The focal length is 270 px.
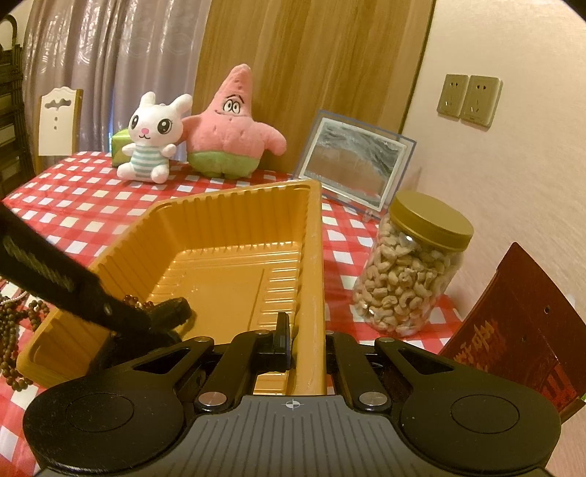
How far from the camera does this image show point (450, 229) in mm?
213

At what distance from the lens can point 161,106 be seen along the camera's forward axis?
422mm

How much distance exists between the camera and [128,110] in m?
1.201

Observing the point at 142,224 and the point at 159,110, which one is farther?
the point at 159,110

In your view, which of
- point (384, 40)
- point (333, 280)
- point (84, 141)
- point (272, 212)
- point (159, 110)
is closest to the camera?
point (272, 212)

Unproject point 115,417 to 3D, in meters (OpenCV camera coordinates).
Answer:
(-0.038, 0.035, 0.042)

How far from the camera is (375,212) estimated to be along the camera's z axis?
19.99 inches

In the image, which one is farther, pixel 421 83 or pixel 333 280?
pixel 421 83

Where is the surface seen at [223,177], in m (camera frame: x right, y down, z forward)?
(-0.145, -0.160, 0.545)

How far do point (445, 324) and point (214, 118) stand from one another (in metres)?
0.519

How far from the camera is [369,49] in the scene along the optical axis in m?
0.467

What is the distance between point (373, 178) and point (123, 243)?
440 mm

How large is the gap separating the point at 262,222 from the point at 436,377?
0.764ft

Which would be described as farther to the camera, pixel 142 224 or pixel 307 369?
pixel 142 224

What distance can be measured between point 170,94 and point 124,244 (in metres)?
1.386

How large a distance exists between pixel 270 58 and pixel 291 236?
45.8cm

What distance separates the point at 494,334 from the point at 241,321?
0.177 meters

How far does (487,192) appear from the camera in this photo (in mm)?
304

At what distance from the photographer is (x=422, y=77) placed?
0.480 meters

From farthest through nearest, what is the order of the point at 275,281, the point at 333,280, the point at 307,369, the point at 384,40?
the point at 384,40, the point at 333,280, the point at 275,281, the point at 307,369

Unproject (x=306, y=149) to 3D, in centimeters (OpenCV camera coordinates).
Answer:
(2.7, -21.9, 54.7)

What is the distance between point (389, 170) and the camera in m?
0.478

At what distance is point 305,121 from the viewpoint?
0.569 meters
